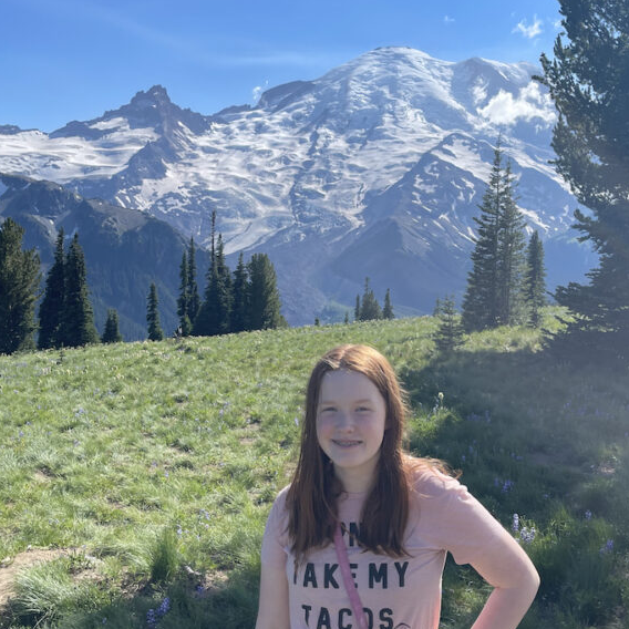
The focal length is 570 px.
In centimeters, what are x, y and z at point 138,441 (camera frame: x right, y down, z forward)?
(-351, 254, 1192)

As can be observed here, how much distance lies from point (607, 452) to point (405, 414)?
7971 millimetres

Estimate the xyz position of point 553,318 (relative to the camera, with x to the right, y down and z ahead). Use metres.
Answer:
(12.51, 0.20, 29.33)

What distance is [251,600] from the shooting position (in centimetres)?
597

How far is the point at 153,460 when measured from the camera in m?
10.8

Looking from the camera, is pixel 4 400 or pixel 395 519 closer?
pixel 395 519

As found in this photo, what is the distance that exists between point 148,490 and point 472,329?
2242 cm

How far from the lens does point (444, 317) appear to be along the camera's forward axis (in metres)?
28.8

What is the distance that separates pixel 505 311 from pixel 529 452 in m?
24.0

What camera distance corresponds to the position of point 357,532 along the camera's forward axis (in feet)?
9.81

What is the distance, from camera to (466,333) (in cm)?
2535

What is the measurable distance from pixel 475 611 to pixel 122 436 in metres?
8.72

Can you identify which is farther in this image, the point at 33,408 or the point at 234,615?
the point at 33,408

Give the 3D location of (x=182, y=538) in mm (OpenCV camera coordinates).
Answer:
(-1635, 2787, 7404)

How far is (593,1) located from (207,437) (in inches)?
689

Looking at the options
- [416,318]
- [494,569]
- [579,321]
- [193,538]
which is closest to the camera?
[494,569]

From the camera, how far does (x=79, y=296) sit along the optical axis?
72.2m

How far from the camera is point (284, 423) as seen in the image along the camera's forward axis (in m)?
12.9

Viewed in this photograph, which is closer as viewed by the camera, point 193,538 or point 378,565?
point 378,565

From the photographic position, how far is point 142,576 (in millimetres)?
6773

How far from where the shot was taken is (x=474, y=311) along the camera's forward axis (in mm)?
32112

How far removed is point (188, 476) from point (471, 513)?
786cm

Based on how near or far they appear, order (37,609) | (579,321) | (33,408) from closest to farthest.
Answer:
(37,609) < (33,408) < (579,321)
